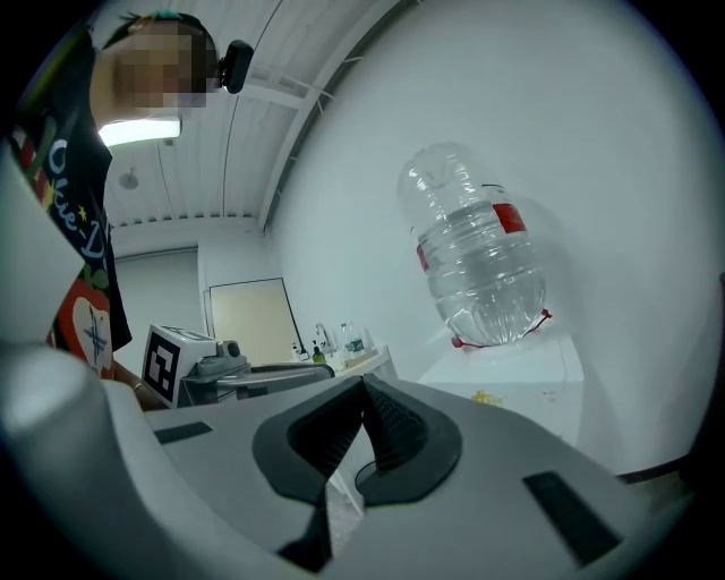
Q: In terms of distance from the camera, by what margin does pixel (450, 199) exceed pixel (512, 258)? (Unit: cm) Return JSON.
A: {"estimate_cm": 5.2}
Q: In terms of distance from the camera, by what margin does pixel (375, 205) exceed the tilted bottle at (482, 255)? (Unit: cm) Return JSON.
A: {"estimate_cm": 54.1}
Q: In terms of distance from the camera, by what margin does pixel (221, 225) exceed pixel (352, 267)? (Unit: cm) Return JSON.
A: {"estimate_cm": 76.4}
